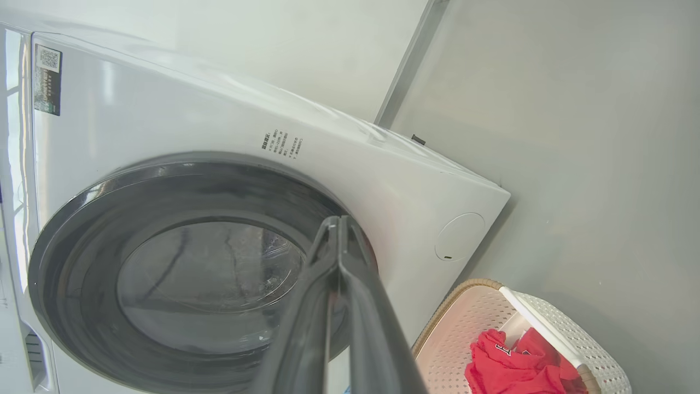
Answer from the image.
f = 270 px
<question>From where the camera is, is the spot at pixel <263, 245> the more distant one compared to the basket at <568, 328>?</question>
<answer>Yep</answer>
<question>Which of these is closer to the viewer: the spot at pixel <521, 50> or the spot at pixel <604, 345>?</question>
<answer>The spot at pixel <604, 345></answer>
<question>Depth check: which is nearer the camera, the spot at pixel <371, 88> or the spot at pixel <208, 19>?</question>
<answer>The spot at pixel <208, 19></answer>
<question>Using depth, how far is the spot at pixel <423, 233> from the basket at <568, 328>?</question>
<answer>Around 24.7 cm</answer>
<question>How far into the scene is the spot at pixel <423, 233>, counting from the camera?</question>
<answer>Around 50.0 cm</answer>
